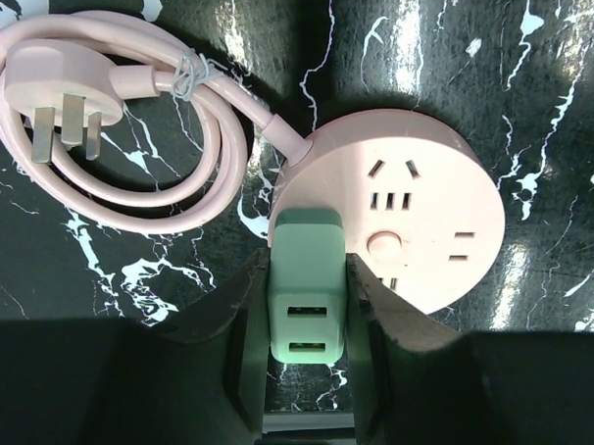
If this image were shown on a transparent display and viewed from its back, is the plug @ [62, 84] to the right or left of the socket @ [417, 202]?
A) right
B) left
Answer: A)
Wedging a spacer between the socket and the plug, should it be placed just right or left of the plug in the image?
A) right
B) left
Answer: A)
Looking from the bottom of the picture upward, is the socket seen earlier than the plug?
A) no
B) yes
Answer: B)
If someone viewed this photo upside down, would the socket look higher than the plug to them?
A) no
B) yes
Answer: B)
